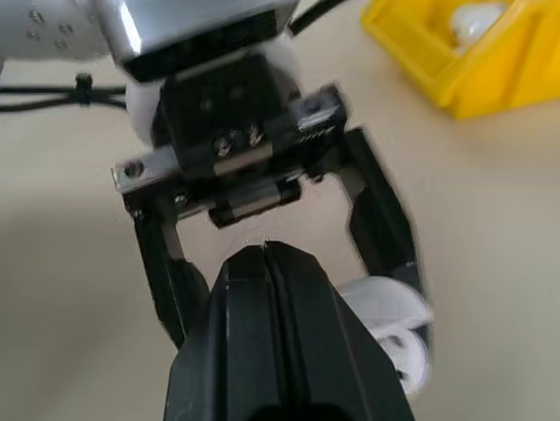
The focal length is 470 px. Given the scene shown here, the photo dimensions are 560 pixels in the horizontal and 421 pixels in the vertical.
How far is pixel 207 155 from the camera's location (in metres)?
0.134

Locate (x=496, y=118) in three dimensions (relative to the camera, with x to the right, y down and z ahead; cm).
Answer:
(14.3, -6.1, 32.2)

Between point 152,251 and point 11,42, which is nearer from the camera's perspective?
point 152,251

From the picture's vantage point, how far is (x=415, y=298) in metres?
0.133

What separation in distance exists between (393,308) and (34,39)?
0.599 ft

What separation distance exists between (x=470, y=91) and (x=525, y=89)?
42 millimetres

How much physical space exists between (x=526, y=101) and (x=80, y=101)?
0.316 metres

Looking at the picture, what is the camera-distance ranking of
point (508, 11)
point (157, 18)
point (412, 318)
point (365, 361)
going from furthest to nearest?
point (508, 11) > point (412, 318) > point (157, 18) > point (365, 361)

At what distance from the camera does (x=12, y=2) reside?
0.583ft

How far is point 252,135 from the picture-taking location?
0.136 metres

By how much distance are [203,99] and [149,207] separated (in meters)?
0.040

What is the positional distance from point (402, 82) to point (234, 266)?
12.10 inches

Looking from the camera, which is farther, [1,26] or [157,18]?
[1,26]

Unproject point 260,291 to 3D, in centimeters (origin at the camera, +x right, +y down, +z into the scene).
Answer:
(-0.3, 1.3, 7.3)

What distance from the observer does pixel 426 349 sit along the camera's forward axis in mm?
132

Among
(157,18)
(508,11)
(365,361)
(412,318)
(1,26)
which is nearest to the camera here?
(365,361)

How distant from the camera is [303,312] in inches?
2.74

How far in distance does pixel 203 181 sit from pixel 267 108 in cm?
3.2

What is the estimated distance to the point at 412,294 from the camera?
0.438ft

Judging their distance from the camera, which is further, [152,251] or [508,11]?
[508,11]

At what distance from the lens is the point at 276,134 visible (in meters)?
0.138

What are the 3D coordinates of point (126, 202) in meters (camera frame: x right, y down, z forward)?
(-0.049, -0.003, 0.145)

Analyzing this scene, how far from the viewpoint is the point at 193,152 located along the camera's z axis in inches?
5.24
